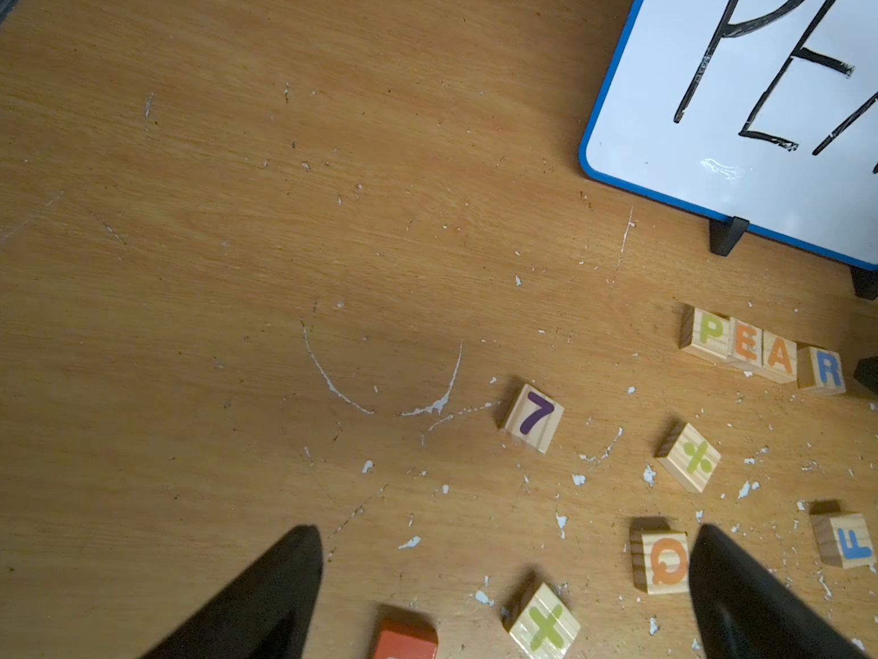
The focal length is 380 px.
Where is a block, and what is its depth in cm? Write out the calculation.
Position in the image: (687, 455)
Edge pixels: (673, 476), (708, 441)
Apparent size = sqrt((708 - 673)**2 + (476 - 441)**2) = 49 px
Physical size ~ 3.3 cm
Depth = focal length * physical size / apparent size = 380 * 3.3 / 49 = 25.6 cm
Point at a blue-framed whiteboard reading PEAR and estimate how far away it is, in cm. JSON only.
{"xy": [824, 110], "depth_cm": 26.5}
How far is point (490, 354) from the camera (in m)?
0.25
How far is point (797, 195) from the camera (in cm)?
30.1
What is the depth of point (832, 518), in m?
0.26
